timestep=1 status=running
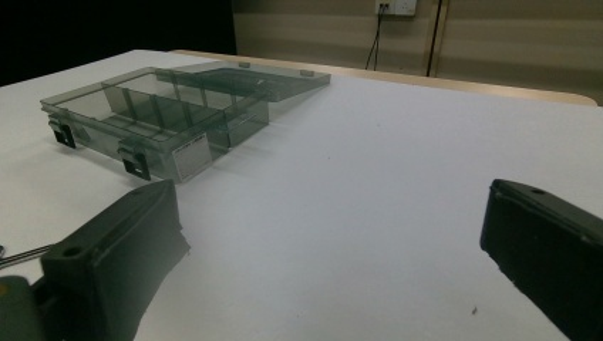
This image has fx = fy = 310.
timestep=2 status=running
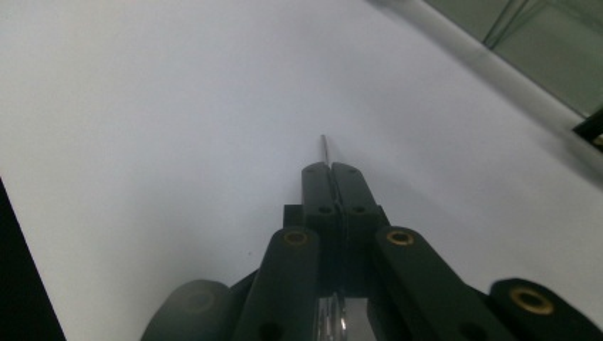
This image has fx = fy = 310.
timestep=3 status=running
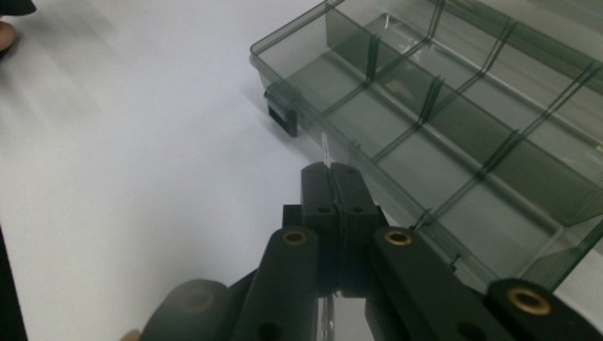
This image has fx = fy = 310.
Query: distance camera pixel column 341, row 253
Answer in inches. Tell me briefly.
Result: That's 3.1in.
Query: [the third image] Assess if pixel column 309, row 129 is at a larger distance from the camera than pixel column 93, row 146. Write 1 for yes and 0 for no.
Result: 0
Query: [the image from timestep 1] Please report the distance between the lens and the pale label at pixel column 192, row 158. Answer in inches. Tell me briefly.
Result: 9.8in or so.
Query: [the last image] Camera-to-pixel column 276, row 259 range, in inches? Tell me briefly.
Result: 2.5in, roughly.
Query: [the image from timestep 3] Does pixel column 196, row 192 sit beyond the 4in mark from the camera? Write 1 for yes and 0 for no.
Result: 1
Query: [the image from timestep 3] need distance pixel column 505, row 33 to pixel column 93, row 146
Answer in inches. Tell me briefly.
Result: Approximately 11.5in.
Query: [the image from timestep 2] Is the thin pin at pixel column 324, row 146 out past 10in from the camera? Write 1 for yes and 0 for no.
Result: 0
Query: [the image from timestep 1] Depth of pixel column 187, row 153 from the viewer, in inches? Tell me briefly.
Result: I'd estimate 9.5in.
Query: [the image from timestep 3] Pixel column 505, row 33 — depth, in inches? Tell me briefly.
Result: 7.5in or so.
